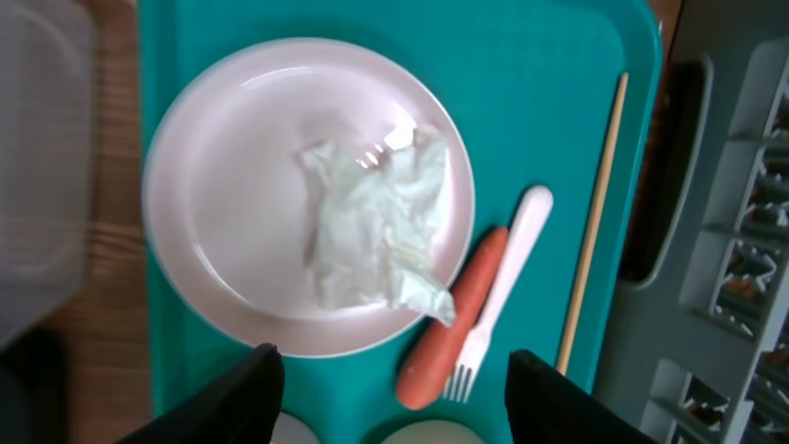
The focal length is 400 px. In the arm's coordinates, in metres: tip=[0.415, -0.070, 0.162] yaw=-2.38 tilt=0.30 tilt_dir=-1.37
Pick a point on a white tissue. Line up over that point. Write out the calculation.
White tissue: pixel (382, 202)
Where the gripper would land: (353, 228)
Offset right in the picture ≈ 0.018 m
Offset up in the picture ≈ 0.016 m
Picture right, in the arm's axes = (cos(yaw), sin(yaw)) = (cos(-2.38), sin(-2.38)) = (-0.724, -0.690)
Picture up, in the arm's axes = (-sin(yaw), cos(yaw)) = (0.690, -0.724)
Move = offset right · picture right + offset up · picture up = 0.018 · (-0.724, -0.690) + 0.016 · (0.690, -0.724) = (-0.002, -0.024) m
Goal = tip + move = (0.415, -0.070) + (-0.002, -0.024) = (0.413, -0.094) m
Distance to move = √((-0.002)² + (-0.024)²) = 0.024 m
Lined up before the move (within 0.02 m)? 0.024 ≥ 0.02, so no
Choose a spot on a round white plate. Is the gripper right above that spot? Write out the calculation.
Round white plate: pixel (300, 91)
Where the gripper would land: (353, 228)
Offset right in the picture ≈ -0.029 m
Offset up in the picture ≈ 0.080 m
Picture right, in the arm's axes = (cos(yaw), sin(yaw)) = (cos(-2.38), sin(-2.38)) = (-0.724, -0.690)
Picture up, in the arm's axes = (-sin(yaw), cos(yaw)) = (0.690, -0.724)
Move = offset right · picture right + offset up · picture up = -0.029 · (-0.724, -0.690) + 0.080 · (0.690, -0.724) = (0.076, -0.038) m
Goal = tip + move = (0.415, -0.070) + (0.076, -0.038) = (0.491, -0.108) m
Distance to move = √(0.076² + (-0.038)²) = 0.085 m
Lined up (within 0.02 m)? 0.085 ≥ 0.02, so no
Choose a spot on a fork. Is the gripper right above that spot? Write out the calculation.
Fork: pixel (535, 207)
Where the gripper would land: (353, 228)
Offset right in the picture ≈ 0.119 m
Offset up in the picture ≈ 0.011 m
Picture right, in the arm's axes = (cos(yaw), sin(yaw)) = (cos(-2.38), sin(-2.38)) = (-0.724, -0.690)
Picture up, in the arm's axes = (-sin(yaw), cos(yaw)) = (0.690, -0.724)
Move = offset right · picture right + offset up · picture up = 0.119 · (-0.724, -0.690) + 0.011 · (0.690, -0.724) = (-0.079, -0.090) m
Goal = tip + move = (0.415, -0.070) + (-0.079, -0.090) = (0.336, -0.160) m
Distance to move = √((-0.079)² + (-0.090)²) = 0.120 m
Lined up (within 0.02 m)? 0.120 ≥ 0.02, so no
